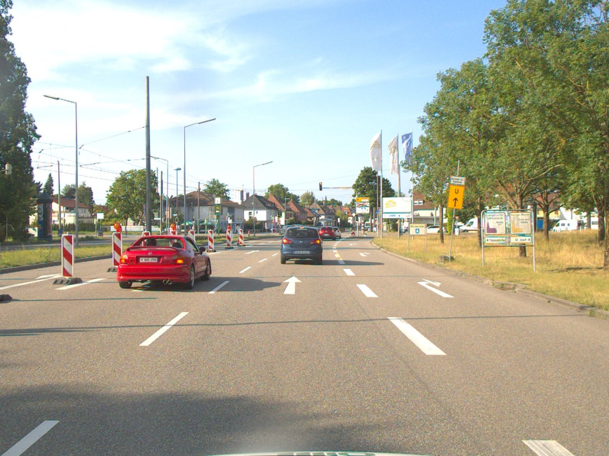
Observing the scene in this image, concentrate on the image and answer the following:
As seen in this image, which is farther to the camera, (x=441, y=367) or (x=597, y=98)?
(x=597, y=98)

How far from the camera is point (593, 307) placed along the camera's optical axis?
11.5 meters

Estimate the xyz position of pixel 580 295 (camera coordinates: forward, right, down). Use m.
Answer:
(13.17, 5.87, 1.37)

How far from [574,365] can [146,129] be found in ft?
119

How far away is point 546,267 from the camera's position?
2294 cm

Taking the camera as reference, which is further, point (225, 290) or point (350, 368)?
point (225, 290)

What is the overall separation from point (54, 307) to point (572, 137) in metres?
15.5

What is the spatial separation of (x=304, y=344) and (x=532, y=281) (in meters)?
10.3

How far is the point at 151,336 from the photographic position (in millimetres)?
8464

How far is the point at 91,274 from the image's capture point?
60.8 ft

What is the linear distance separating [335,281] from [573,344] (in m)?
9.35

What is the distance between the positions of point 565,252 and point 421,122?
9.13 meters

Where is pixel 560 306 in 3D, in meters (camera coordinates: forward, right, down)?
(12.54, 5.16, 1.51)

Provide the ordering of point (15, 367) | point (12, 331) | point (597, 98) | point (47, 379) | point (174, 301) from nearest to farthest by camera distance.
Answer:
point (47, 379)
point (15, 367)
point (12, 331)
point (174, 301)
point (597, 98)

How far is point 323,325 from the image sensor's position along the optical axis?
953 centimetres

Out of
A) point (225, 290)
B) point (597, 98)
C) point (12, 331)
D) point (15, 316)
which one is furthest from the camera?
point (597, 98)

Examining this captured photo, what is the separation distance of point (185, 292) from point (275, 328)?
5.09m

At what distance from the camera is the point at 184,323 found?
31.3 ft

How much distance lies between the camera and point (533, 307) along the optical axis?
12.3m

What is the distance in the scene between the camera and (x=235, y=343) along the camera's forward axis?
8.09 metres

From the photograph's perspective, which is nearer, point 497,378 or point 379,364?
point 497,378

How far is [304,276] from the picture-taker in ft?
61.9

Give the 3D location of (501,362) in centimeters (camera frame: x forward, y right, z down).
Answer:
(710, 225, 147)
